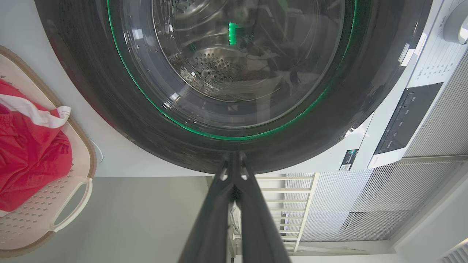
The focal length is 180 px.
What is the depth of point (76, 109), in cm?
32.3
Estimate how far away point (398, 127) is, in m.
0.340
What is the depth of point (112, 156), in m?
0.390
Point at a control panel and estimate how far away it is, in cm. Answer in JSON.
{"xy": [405, 120], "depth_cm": 33.2}
